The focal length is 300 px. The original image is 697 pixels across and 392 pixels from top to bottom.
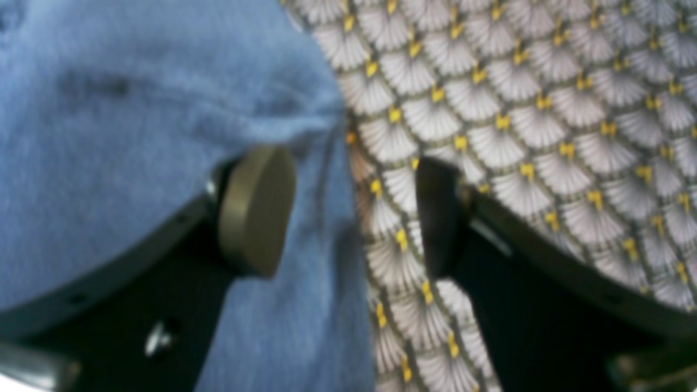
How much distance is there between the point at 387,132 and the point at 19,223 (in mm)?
198

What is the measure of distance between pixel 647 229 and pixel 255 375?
22.3 cm

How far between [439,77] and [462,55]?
19mm

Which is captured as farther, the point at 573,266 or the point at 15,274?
the point at 15,274

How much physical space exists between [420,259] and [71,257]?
0.590 feet

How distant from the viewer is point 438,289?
156 mm

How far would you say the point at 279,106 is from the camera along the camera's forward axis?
163 millimetres

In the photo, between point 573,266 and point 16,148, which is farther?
point 16,148

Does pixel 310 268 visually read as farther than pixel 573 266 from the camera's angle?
Yes

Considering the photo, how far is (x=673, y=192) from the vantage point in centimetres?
16.4

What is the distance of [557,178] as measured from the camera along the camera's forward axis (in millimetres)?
164

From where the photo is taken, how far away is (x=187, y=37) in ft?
0.54

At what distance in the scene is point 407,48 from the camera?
167 millimetres

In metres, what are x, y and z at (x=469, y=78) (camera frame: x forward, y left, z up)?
(0.168, -0.067, 0.066)

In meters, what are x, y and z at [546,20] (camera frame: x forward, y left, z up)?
(0.173, -0.115, 0.103)

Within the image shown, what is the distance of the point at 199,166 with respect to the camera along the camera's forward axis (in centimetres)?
15.8

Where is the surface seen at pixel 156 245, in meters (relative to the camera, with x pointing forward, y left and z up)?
(0.068, 0.044, -0.011)

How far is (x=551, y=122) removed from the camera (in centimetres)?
16.8

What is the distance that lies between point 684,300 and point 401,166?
0.17m

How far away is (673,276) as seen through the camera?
160 millimetres
